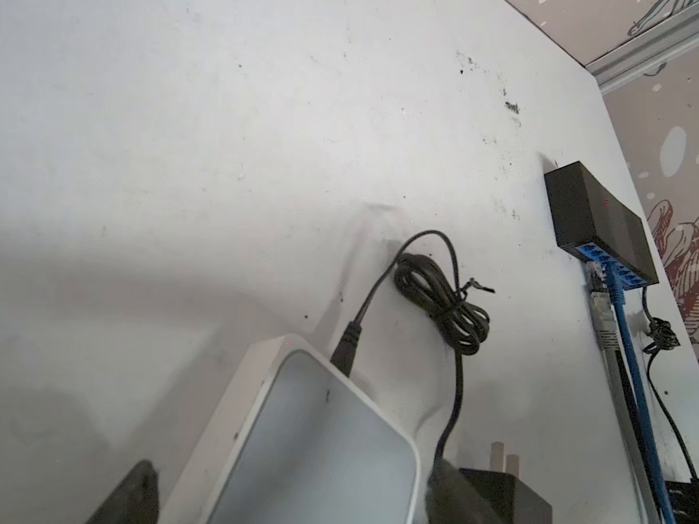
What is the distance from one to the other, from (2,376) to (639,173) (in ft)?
2.595

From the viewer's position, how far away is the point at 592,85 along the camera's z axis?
0.614 metres

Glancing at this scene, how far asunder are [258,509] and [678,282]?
0.719 meters

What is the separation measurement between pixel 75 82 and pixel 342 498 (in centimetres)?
14.4

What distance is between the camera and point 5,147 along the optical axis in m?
0.097

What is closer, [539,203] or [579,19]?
[539,203]

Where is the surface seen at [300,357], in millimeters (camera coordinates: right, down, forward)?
(-16, 27, 122)

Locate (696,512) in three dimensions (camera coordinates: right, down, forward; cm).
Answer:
(24.7, 16.9, 33.7)

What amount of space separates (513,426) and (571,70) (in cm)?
49.8

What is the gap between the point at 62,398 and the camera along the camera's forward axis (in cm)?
9.4

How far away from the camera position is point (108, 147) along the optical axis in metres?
0.117

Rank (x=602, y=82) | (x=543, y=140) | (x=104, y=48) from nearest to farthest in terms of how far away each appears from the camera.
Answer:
(x=104, y=48), (x=543, y=140), (x=602, y=82)

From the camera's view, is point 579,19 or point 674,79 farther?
point 674,79

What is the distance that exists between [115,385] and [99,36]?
108mm

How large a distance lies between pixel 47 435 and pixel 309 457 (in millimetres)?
68

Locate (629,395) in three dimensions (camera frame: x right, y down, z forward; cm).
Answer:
(21.2, 9.6, 35.0)

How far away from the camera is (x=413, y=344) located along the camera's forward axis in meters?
0.196

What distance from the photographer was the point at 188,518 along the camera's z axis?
0.305 ft

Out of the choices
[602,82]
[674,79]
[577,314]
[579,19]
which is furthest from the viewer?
[602,82]

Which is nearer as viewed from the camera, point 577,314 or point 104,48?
point 104,48

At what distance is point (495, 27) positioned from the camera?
1.339 ft

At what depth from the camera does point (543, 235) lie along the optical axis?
0.342 m

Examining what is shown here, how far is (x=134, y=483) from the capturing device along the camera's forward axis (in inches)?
3.11
